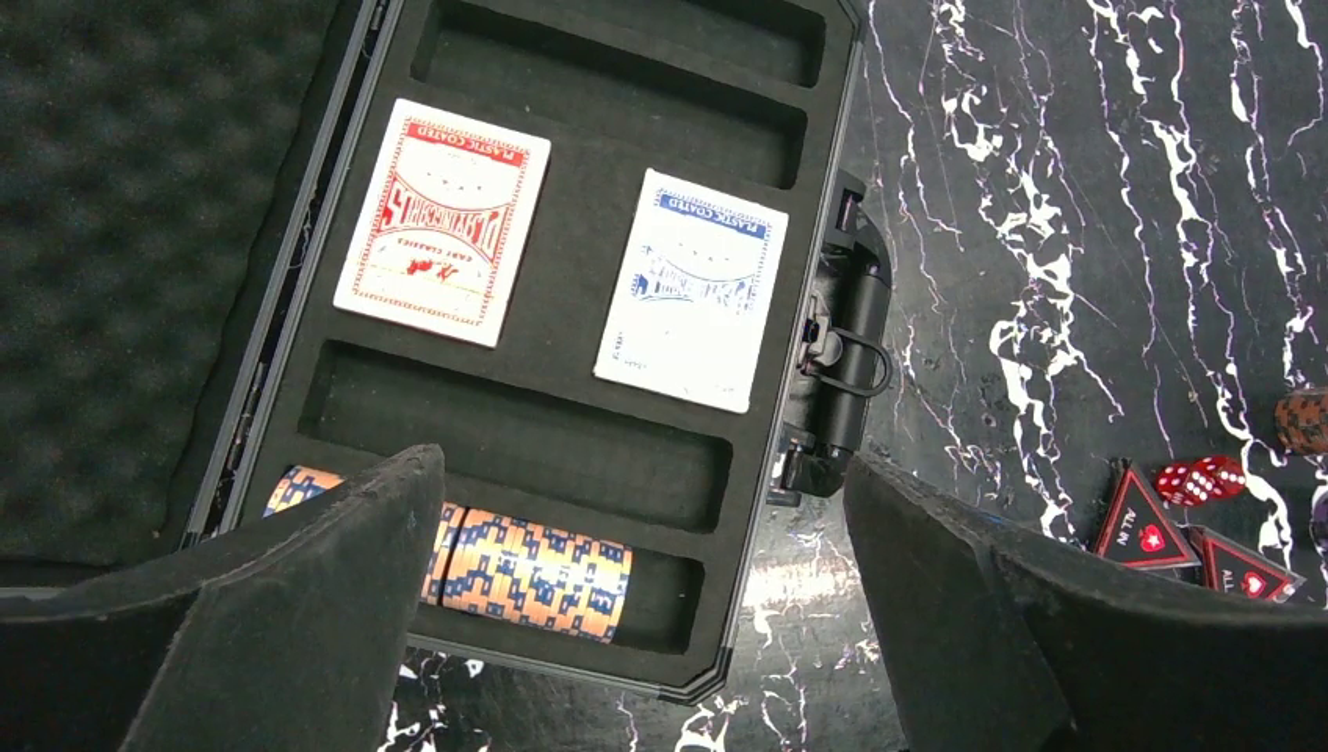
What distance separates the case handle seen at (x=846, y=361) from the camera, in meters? 0.333 m.
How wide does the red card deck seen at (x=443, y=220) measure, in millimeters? 64 mm.
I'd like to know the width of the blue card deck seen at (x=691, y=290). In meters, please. 0.066 m.
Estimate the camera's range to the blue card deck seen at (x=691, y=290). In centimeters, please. 28.5 cm.
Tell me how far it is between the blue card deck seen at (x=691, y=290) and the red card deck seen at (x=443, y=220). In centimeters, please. 10.5 cm.
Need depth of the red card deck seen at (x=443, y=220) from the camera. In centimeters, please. 27.3 cm.
